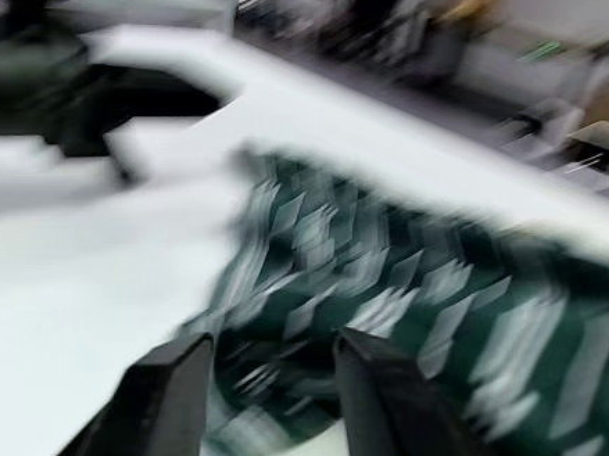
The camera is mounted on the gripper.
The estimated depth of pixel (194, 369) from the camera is 8 cm.
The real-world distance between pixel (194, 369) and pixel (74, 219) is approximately 23 cm.
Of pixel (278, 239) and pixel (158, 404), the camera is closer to pixel (158, 404).
